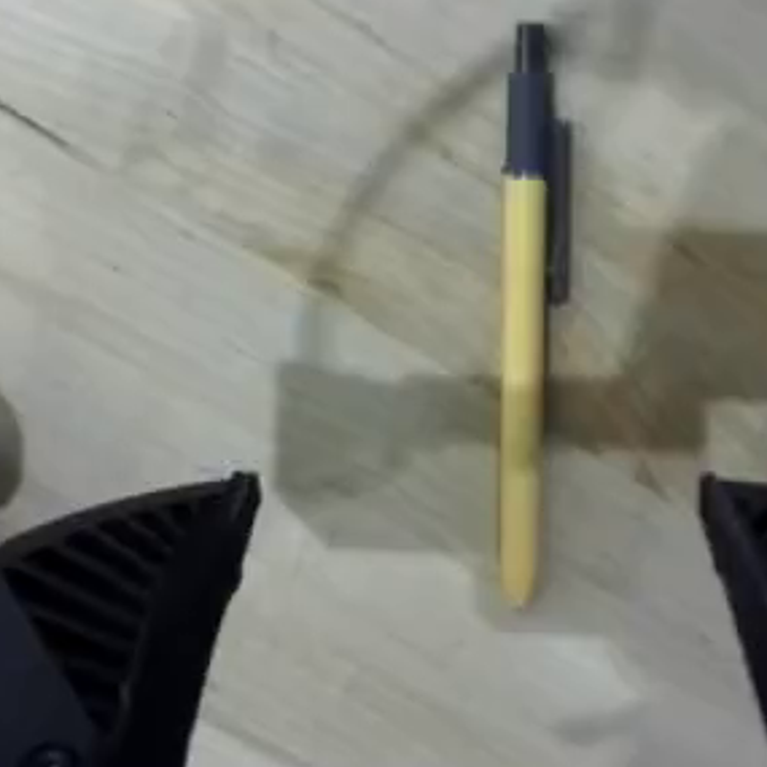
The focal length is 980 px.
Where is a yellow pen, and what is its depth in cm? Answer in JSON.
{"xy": [531, 254], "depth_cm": 23.7}
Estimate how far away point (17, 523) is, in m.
0.29
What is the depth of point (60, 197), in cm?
26.0
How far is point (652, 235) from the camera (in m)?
0.24
